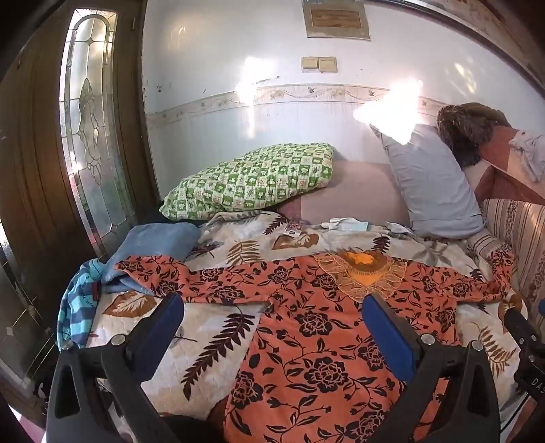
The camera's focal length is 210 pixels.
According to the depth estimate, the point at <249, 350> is 347 millimetres from the camera.
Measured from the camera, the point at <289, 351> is 347 millimetres away.
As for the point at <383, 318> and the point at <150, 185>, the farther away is the point at <150, 185>.
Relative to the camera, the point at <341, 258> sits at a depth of 569 millimetres.
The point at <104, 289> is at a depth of 461 millimetres.
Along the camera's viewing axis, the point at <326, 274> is 526 millimetres out.
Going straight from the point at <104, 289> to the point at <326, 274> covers 651 millimetres.
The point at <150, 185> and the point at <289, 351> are 1294 millimetres apart.
